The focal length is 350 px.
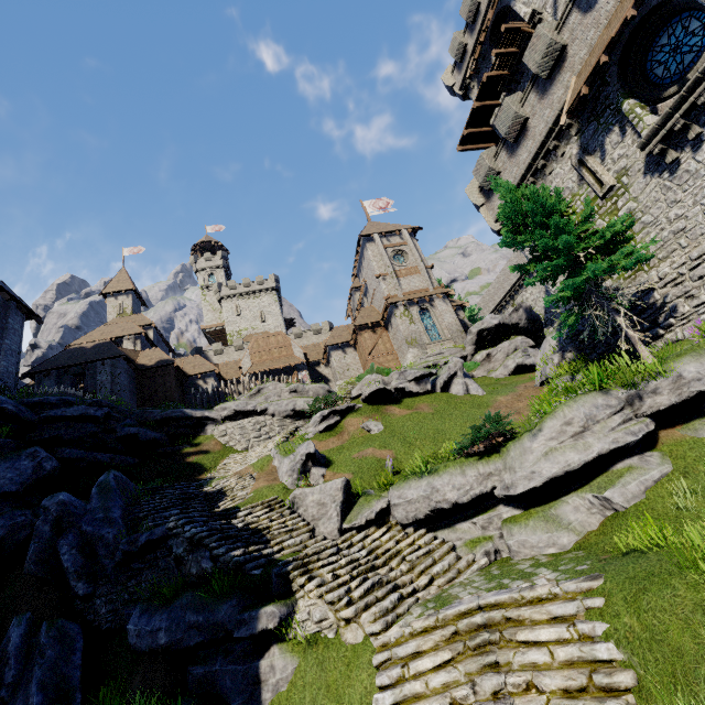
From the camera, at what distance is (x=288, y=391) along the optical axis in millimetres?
27141

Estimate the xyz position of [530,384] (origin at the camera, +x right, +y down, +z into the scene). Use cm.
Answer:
(1102, 201, 2184)

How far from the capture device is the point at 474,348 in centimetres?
2900

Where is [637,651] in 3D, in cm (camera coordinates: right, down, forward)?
(364, 383, 451)

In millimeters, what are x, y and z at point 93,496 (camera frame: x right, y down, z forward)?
(-10424, 5776, 14164)

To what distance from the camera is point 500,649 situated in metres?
5.69

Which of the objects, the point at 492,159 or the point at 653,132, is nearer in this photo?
the point at 653,132

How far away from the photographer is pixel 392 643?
666cm

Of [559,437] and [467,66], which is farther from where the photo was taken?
[467,66]

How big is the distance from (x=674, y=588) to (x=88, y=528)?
15853 mm

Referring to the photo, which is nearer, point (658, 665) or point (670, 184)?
point (658, 665)

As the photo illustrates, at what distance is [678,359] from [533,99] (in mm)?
15540

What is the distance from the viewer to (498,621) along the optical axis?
19.8 feet

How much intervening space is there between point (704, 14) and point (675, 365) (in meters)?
12.8

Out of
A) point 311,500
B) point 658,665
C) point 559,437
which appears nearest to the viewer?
point 658,665

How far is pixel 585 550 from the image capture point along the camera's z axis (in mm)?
7383

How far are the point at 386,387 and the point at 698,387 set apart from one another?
45.9 feet

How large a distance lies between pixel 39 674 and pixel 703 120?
2553cm

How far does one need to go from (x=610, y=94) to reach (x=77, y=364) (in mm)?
36795

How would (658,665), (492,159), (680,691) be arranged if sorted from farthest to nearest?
(492,159), (658,665), (680,691)

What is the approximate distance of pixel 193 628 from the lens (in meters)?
8.31

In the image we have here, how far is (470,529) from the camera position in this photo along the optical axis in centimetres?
995

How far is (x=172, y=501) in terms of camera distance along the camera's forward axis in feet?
47.0
